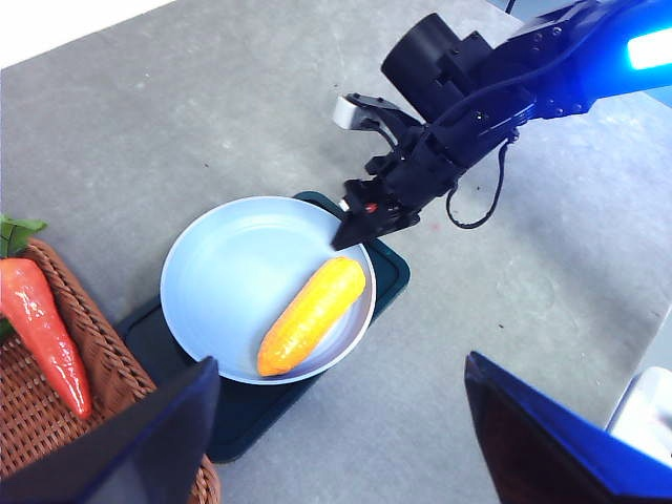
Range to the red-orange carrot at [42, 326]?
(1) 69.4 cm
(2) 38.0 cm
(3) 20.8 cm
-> 2
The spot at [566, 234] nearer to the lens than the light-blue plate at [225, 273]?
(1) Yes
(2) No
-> 2
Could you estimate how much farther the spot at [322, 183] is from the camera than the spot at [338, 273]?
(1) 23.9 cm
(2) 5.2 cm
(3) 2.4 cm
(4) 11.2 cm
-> 4
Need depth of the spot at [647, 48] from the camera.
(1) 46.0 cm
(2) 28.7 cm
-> 2
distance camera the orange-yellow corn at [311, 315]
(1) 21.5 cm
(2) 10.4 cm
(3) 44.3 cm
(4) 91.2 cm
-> 3
